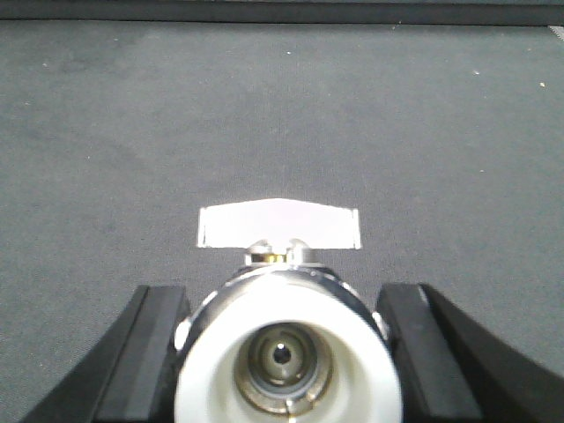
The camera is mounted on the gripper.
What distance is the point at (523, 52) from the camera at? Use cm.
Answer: about 76.6 cm
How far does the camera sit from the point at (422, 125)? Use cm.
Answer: about 61.4 cm
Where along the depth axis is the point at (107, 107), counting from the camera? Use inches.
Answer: about 25.6 in
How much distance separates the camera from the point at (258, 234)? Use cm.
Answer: about 27.2 cm
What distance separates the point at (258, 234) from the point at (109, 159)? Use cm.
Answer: about 36.8 cm
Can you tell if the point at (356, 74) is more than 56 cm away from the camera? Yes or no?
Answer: yes
